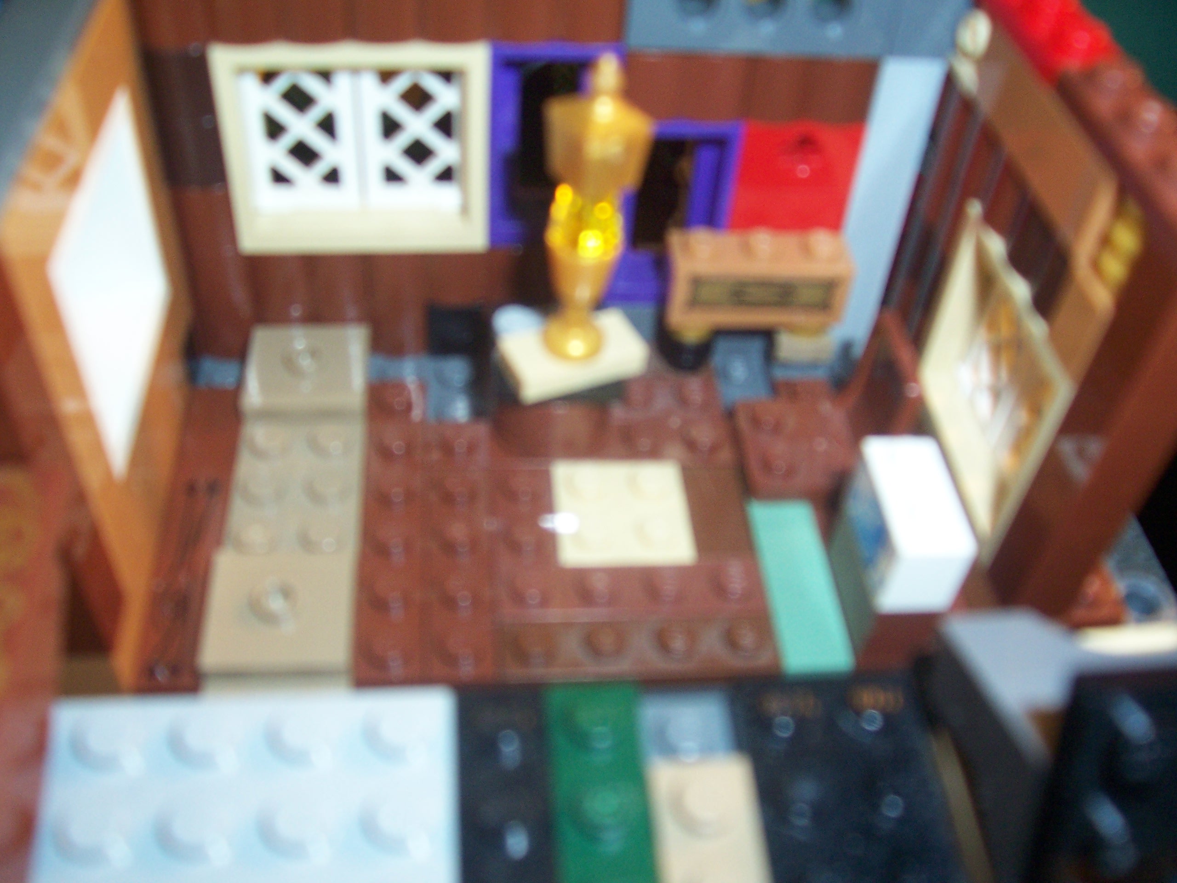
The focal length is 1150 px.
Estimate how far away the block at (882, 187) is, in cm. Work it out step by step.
Endpoints: (918, 57), (837, 343)
True size ≈ 4.2 cm
Apparent size = √((918 - 837)² + (343 - 57)²) = 297 px
Depth = focal length · true size / apparent size = 1150 · 4.2 / 297 = 16.3 cm
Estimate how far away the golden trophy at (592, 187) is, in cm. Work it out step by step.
Endpoints: (597, 58), (597, 351)
True size ≈ 3.3 cm
Apparent size = 351 - 58 = 293 px
Depth = focal length · true size / apparent size = 1150 · 3.3 / 293 = 13.0 cm
